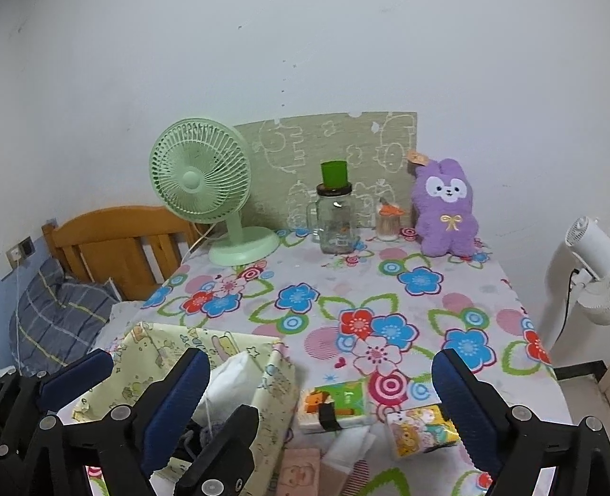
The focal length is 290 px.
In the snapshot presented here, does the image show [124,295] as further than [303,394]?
Yes

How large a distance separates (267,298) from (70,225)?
39.84 inches

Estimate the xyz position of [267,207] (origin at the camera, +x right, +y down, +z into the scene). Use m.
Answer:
(-0.100, -0.107, 0.765)

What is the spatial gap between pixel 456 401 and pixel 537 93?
767 millimetres

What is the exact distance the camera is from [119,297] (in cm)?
95.4

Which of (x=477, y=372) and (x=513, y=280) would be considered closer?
(x=477, y=372)

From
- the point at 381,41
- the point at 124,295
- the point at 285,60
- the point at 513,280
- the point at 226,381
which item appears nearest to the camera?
the point at 226,381

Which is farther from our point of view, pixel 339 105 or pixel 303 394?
pixel 339 105

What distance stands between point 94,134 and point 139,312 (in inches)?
26.90

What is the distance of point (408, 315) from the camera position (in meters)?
0.418

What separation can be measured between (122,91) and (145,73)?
108 mm

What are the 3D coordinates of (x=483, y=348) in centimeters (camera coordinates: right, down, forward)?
(24.4, 13.5, 33.0)

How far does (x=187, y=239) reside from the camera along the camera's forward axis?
31.98 inches

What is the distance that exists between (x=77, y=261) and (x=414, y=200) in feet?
4.339

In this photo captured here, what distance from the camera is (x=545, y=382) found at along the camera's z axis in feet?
0.820

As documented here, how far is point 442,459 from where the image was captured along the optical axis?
212mm

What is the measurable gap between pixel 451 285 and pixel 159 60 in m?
0.895

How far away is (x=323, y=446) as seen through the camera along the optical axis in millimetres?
254

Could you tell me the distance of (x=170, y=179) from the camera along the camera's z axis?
509 mm

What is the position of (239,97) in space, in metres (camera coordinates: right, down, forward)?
(-0.163, -0.371, 0.640)

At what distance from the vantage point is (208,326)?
18.05 inches

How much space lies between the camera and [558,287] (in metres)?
0.663

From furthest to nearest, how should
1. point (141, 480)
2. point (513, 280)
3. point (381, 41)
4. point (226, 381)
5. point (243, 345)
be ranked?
point (513, 280), point (381, 41), point (243, 345), point (226, 381), point (141, 480)
